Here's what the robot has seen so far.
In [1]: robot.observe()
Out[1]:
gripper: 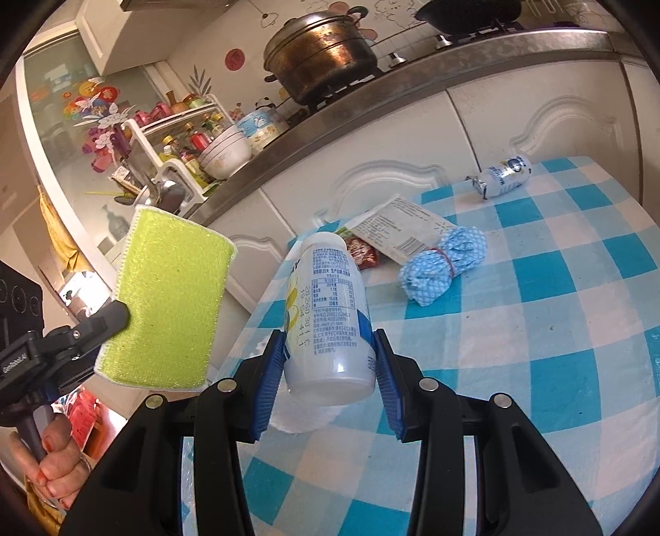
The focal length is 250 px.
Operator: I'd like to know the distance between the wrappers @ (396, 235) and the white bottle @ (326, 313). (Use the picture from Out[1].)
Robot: 21.6 cm.
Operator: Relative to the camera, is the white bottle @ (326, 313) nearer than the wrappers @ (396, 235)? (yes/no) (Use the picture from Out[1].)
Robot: Yes.
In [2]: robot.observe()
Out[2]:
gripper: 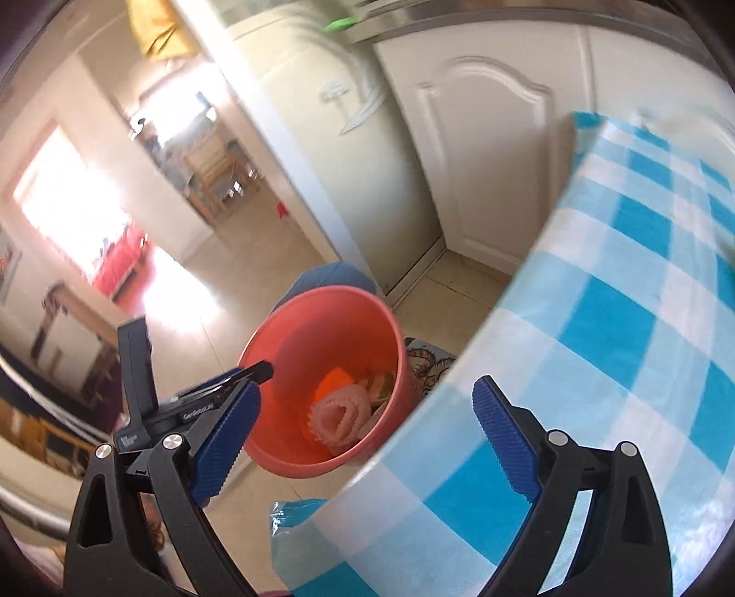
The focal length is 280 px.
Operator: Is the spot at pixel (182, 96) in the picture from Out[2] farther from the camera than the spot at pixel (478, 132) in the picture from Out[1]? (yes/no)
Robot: Yes.
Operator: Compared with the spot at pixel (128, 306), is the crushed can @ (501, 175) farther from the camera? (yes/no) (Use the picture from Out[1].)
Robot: Yes.
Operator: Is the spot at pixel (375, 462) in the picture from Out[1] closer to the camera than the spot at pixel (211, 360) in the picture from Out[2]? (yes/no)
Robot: Yes.
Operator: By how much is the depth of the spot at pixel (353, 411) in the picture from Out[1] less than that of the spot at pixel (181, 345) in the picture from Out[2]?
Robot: 118.5 cm.
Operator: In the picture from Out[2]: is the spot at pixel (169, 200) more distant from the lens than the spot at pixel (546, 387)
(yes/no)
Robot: Yes.
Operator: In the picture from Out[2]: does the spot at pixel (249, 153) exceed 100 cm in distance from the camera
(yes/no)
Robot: No.
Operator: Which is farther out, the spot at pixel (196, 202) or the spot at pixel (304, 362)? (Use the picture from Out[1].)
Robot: The spot at pixel (196, 202).
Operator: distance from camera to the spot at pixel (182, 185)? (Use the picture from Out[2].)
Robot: 184.9 cm.
